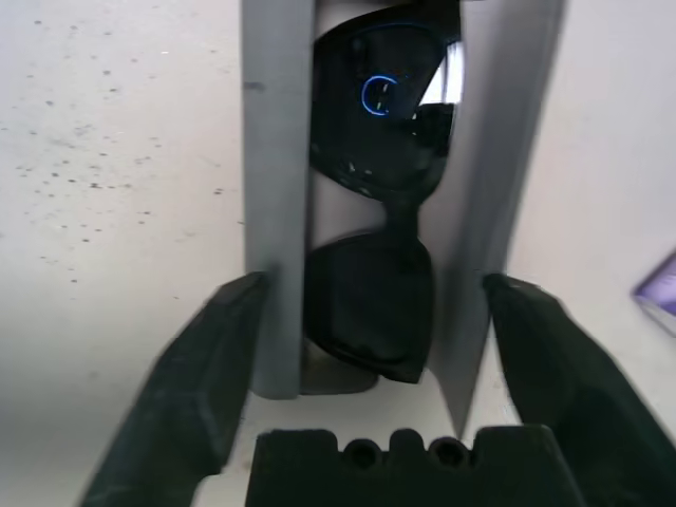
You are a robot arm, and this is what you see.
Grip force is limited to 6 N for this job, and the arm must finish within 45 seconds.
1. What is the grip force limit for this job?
The grip force limit is 6 N.
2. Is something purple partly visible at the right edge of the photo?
Yes, something purple is partly visible at the right edge.
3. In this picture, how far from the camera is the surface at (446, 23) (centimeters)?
I'd estimate 13 cm.
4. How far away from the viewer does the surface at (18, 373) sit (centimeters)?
I'd say 18 cm.
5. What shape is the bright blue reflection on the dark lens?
The blue reflection is shaped like a ring, with part of it missing.
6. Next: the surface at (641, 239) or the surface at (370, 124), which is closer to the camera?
The nearer one is the surface at (370, 124).
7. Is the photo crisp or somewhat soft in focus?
Somewhat soft and blurry
